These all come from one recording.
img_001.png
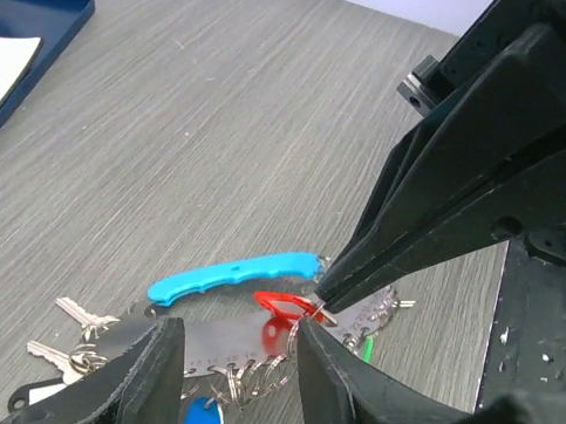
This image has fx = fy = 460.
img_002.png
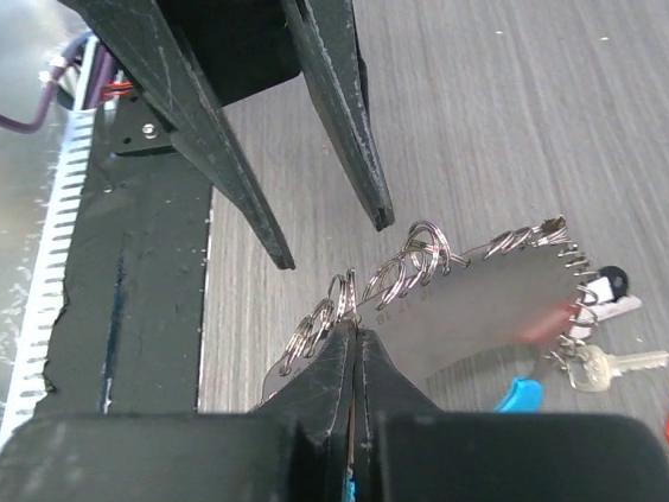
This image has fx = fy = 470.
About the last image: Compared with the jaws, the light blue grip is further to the right in the image.
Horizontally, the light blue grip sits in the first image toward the left.
